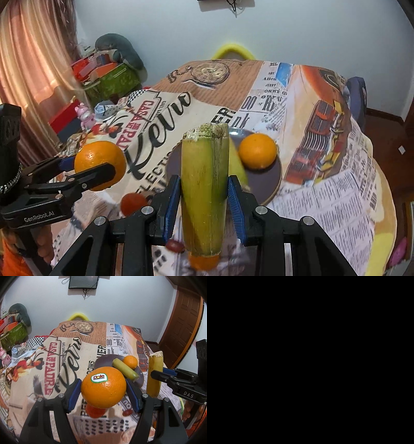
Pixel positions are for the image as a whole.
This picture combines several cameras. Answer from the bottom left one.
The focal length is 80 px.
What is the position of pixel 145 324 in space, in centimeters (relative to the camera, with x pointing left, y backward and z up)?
(-93.5, -146.3, 77.6)

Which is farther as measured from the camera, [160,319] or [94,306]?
[160,319]

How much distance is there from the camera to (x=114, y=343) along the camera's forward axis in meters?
0.437

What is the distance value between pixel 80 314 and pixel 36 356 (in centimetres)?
106.6

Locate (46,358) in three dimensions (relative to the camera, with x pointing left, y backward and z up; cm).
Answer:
(22.1, -25.3, 0.5)

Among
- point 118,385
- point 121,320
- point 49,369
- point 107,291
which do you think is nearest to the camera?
point 118,385

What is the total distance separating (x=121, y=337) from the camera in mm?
482

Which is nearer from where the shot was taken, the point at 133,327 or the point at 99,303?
the point at 133,327

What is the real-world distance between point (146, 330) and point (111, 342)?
5.300 ft

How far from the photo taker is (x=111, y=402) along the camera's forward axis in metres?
0.084

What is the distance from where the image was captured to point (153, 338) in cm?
182.9

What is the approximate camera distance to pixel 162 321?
4.845 ft

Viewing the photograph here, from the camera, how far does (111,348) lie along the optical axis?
1.341ft

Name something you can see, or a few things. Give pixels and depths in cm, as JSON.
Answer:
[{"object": "Dole sticker", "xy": [99, 378], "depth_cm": 9.2}, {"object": "dark small fruit", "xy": [127, 412], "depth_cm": 17.5}]

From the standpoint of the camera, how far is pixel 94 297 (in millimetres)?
932

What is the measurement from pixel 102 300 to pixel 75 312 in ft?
1.527

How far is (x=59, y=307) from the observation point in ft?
2.891

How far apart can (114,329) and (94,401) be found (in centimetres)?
53.7
